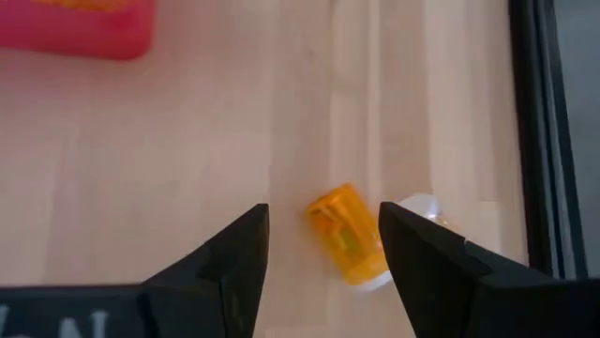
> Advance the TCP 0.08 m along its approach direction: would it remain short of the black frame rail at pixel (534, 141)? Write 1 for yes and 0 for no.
1
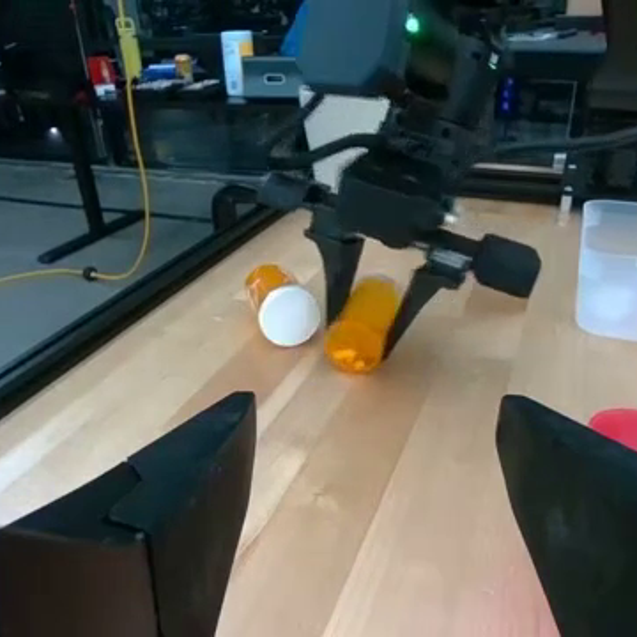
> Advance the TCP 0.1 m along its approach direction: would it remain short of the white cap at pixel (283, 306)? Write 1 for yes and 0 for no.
1
